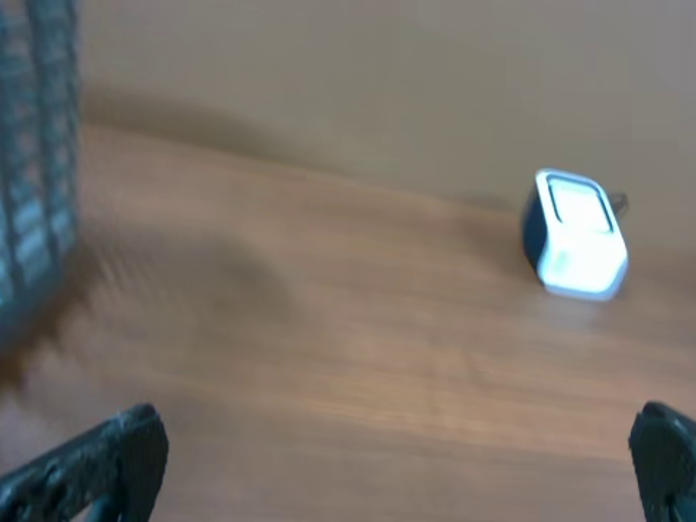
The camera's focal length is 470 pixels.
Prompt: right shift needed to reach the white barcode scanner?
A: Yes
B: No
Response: A

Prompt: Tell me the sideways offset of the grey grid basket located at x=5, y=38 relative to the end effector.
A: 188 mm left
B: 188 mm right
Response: A

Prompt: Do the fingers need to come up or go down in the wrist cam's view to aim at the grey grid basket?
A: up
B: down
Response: A

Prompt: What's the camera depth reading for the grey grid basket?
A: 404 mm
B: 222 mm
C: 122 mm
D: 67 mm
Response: B

